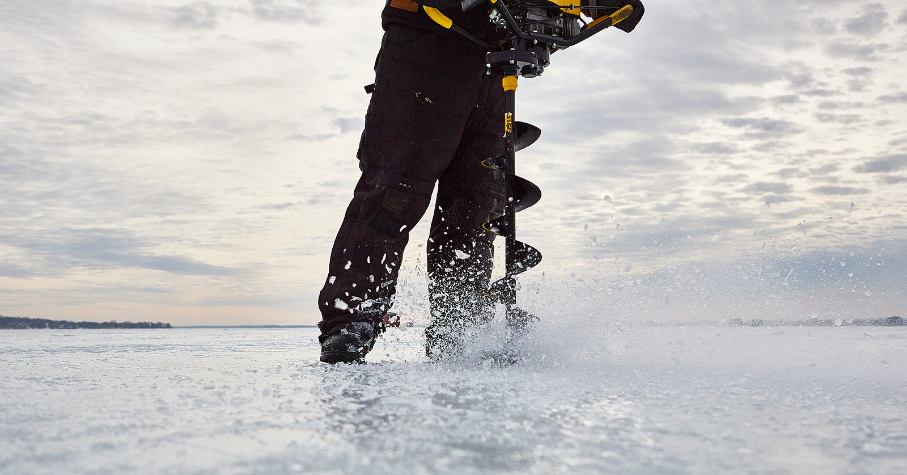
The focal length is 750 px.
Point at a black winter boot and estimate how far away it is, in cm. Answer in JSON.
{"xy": [350, 343], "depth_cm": 224.8}
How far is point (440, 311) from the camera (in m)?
2.507
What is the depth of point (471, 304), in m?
2.454
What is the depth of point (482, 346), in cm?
215.5
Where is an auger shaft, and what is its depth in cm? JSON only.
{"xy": [509, 185], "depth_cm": 246.1}
